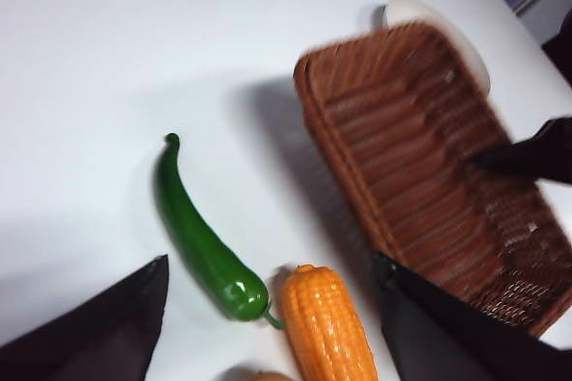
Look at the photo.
### Horizontal direction for moving the slippery cucumber at 202,237 to the corn at 330,338? (left/right)
right

### The corn at 330,338 stays where it is. Does the slippery cucumber at 202,237 need to move up or down in the image to get there?
down

### After a forward step of 71 mm, would the gripper's fingertips sit beyond the slippery cucumber at 202,237?
no

